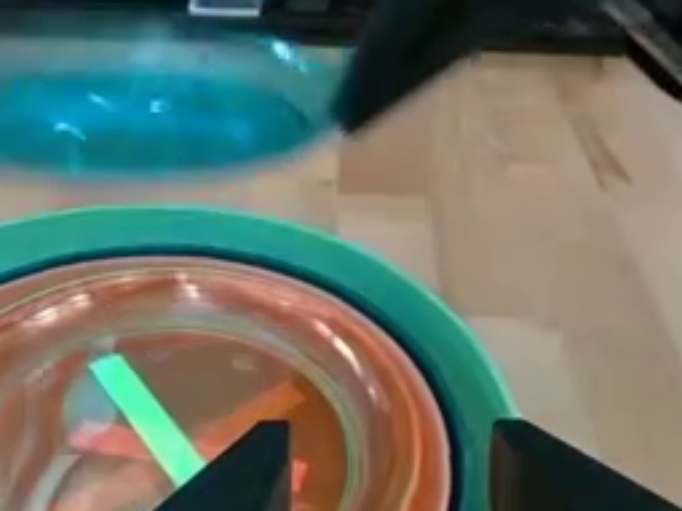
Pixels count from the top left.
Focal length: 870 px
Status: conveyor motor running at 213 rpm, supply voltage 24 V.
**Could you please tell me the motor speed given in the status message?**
The motor speed is 213 rpm.

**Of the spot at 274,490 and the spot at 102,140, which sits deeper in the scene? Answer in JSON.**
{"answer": "spot at 102,140"}

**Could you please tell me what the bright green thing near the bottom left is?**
It is a narrow, flat strip.

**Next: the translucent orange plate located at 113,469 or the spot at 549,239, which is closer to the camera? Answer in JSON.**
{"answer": "translucent orange plate located at 113,469"}

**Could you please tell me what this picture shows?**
It shows a close-up of colourful round dishes on a light wooden surface, with dark gripper fingers at the bottom edge.

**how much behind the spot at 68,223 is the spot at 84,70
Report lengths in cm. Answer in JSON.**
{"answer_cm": 22.0}

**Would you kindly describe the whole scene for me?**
A translucent orange dish holding a few coloured strips sits inside a larger green round dish on a light wooden surface. Behind them is a blurry, translucent blue dish. Dark gripper fingers reach in from the bottom, and a blurry black object appears near the top.

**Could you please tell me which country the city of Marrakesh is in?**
Morocco

